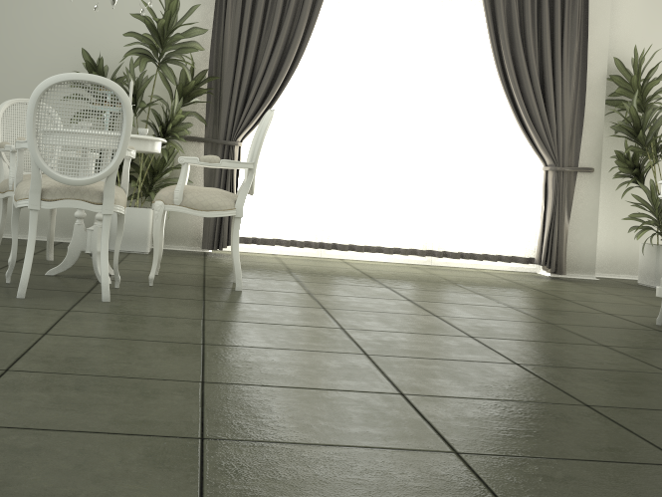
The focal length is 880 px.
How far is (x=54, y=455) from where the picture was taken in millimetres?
1903

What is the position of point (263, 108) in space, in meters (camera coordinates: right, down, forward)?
(-0.56, -1.15, 7.16)

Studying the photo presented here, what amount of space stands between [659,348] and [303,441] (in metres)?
2.58

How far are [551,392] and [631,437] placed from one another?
50cm

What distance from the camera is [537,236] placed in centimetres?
787

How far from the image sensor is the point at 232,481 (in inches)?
73.2

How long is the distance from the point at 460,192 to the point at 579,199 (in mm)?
1106

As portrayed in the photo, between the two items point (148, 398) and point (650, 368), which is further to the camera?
point (650, 368)

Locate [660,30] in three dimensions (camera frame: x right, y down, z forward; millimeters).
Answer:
(3059, -2030, 8235)

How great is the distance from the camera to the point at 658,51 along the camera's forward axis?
8.25 m

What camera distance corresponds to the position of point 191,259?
263 inches

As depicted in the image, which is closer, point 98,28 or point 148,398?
point 148,398

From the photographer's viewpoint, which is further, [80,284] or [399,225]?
[399,225]

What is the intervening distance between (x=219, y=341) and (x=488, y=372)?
1.00 metres

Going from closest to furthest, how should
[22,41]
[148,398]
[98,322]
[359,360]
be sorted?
1. [148,398]
2. [359,360]
3. [98,322]
4. [22,41]

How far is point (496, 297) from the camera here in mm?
5831

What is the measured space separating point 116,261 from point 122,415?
97.5 inches

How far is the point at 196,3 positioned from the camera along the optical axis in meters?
7.32

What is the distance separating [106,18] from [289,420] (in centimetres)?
571

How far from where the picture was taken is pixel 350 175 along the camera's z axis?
752 cm

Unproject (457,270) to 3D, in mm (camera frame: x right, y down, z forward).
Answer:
(1082, 178, 7739)

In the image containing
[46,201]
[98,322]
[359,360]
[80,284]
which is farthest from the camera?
[80,284]

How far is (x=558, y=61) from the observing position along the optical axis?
7525 mm
